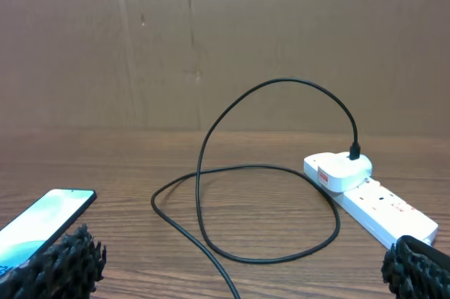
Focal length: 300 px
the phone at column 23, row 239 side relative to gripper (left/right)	left
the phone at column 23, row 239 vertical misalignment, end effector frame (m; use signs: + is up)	-0.182
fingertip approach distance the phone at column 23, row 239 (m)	0.196
